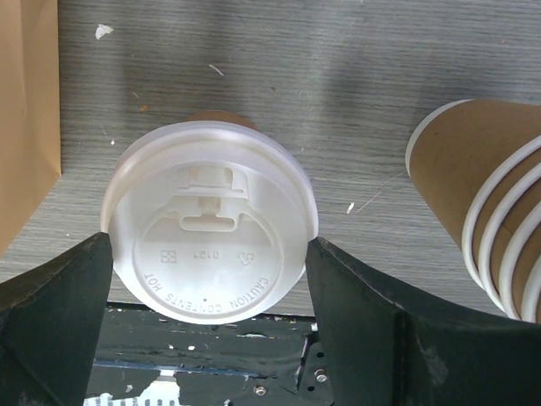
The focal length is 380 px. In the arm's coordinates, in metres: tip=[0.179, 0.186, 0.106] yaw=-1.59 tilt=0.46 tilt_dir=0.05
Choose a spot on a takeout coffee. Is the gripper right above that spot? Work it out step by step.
Takeout coffee: at (209, 205)
Going straight down, the gripper lands at: (209, 245)
Gap right in the picture ≈ 0.001 m
Gap up in the picture ≈ 0.021 m
Picture right, in the arm's axes = (cos(yaw), sin(yaw)) = (cos(-1.59), sin(-1.59)) = (-0.019, -1.000)
Picture up, in the arm's axes = (-sin(yaw), cos(yaw)) = (1.000, -0.019)
Move = gap right × picture right + gap up × picture up = 0.001 × (-0.019, -1.000) + 0.021 × (1.000, -0.019) = (0.021, -0.001) m
Goal = tip + move = (0.179, 0.186) + (0.021, -0.001) = (0.200, 0.185) m
Length of the move = √(0.021² + (-0.001)²) = 0.021 m
Lined up (within 0.02 m)? 0.021 ≥ 0.02, so no
